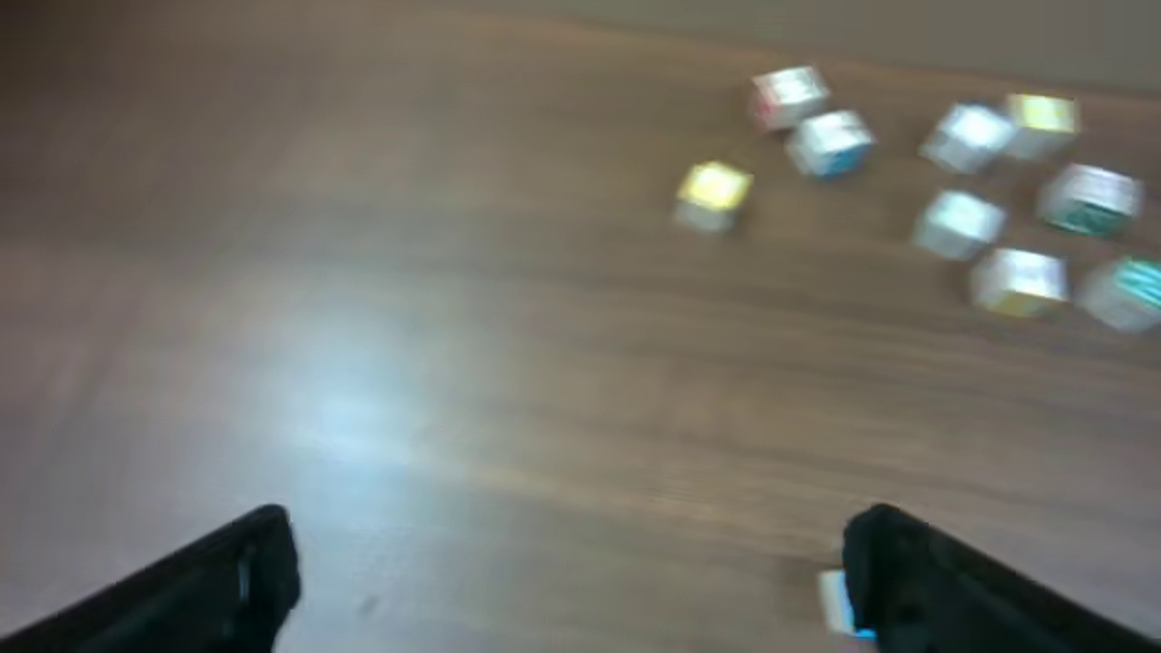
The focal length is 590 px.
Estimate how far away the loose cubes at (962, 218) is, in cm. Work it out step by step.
True size ≈ 4.3 cm
Edge pixels: (944, 259), (972, 196)
Size in the image = √((972 - 944)² + (259 - 196)²) = 69 px
Distance from the camera = focal length · true size / size in the image = 590 · 4.3 / 69 = 36.8 cm
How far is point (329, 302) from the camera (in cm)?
39.8
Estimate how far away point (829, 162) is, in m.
0.414
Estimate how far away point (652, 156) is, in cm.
43.8
